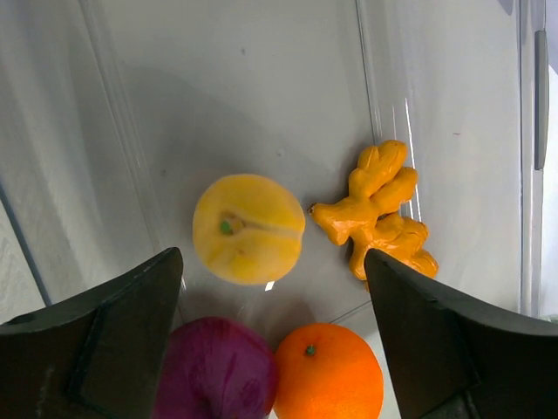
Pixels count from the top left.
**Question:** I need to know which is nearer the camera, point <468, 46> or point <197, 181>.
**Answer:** point <197, 181>

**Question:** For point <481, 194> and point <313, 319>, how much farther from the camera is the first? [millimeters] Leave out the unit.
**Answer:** 87

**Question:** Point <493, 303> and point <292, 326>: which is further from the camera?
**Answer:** point <493, 303>

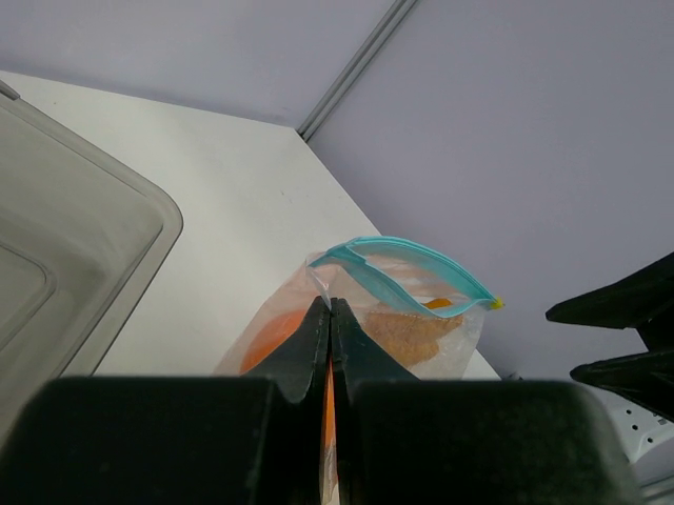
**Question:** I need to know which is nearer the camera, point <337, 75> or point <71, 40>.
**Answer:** point <71, 40>

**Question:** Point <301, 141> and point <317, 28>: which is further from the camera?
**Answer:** point <301, 141>

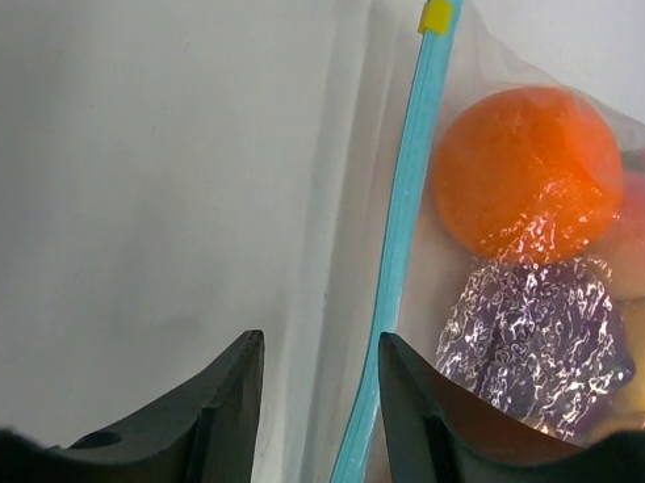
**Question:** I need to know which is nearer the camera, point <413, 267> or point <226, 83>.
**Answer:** point <226, 83>

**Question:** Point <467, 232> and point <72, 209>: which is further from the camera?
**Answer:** point <467, 232>

